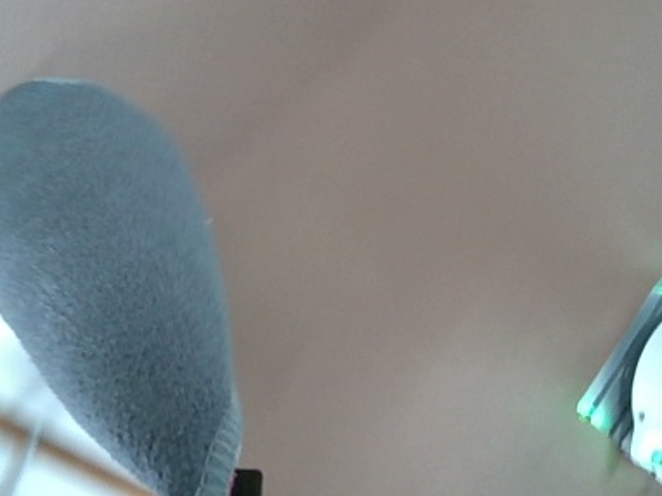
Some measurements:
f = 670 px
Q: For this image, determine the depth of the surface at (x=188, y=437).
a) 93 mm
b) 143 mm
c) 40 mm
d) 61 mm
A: b)
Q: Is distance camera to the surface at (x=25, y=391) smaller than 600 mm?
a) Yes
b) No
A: a)
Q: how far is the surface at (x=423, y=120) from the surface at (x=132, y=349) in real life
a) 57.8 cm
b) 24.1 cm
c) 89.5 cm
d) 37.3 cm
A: d)
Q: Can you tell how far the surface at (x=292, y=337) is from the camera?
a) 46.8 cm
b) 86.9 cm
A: a)
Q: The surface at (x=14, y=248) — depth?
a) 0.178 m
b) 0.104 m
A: a)
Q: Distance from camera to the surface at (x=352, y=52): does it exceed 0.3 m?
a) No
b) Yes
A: b)
